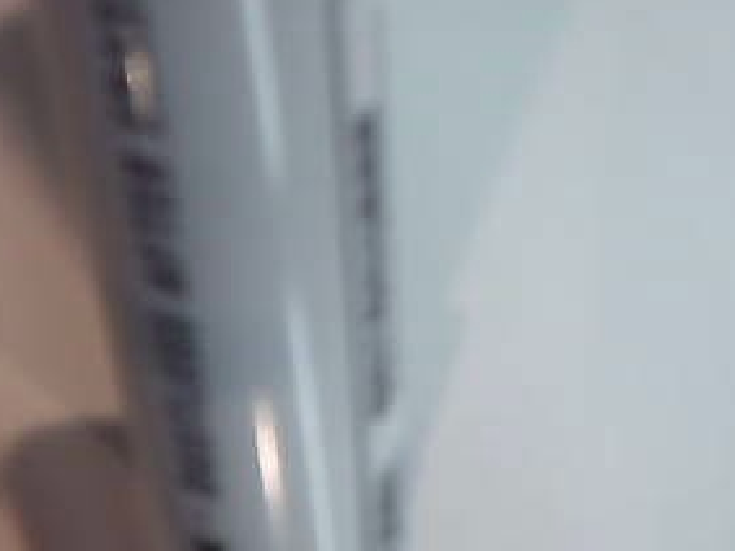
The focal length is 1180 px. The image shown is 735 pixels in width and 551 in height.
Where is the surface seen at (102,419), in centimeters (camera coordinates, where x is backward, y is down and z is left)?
(-11.1, 1.3, 2.4)

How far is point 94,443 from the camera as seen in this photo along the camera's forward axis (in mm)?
112

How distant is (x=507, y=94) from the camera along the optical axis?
9.7cm

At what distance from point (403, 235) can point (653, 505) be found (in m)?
0.040

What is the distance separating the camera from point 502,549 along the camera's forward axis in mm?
119

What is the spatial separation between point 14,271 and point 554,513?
0.056 meters

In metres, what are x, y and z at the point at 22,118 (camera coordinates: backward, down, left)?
(-0.097, -0.012, 0.027)

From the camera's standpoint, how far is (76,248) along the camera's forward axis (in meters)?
0.103

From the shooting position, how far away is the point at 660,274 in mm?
104

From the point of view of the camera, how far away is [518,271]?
0.104m

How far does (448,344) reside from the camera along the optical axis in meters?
0.108

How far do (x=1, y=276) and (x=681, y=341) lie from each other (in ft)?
0.199

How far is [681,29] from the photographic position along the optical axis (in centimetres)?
9.4

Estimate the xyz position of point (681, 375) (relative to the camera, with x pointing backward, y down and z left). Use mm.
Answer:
(-109, 9, -30)

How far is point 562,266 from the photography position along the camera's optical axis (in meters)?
0.104
